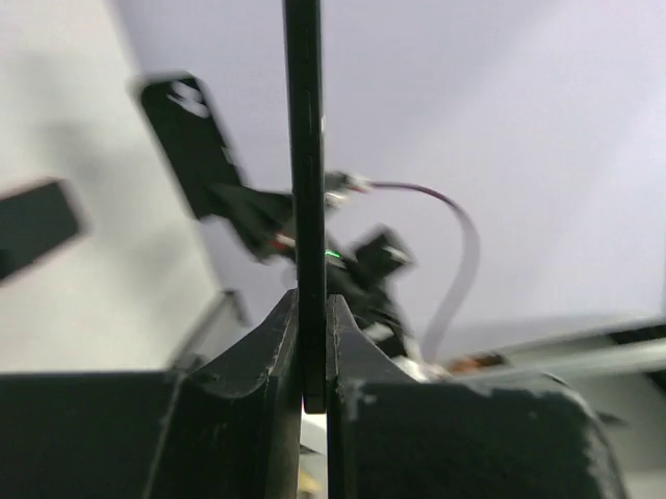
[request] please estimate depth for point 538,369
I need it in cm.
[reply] 82.2 cm
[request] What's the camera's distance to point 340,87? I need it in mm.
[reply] 713 mm
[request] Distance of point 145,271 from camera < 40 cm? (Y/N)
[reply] N
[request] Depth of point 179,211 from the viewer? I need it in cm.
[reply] 65.9 cm
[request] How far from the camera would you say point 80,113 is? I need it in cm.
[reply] 48.8 cm
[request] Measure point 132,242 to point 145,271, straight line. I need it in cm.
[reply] 4.2 cm
